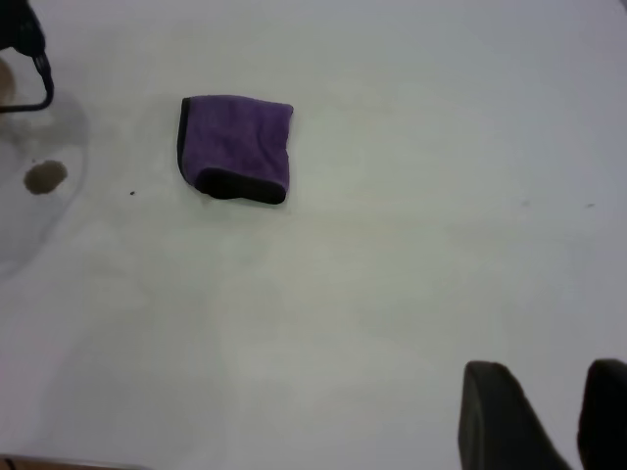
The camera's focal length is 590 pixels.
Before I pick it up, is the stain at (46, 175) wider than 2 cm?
yes
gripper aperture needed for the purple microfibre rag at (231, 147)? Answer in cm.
10.7 cm
